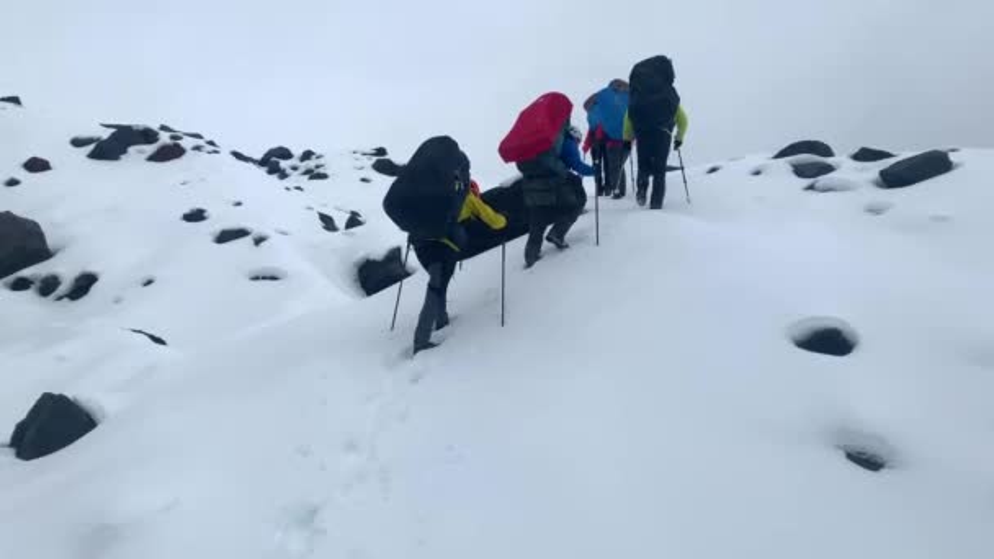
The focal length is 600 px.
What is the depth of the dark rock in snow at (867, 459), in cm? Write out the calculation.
Edge pixels: (843, 450), (887, 465)
True size ≈ 35.1 cm
Size in the image = sqrt((887 - 843)^2 + (465 - 450)^2) = 46 px
Depth = focal length * true size / size in the image = 600 * 35.1 / 46 = 457.8 cm
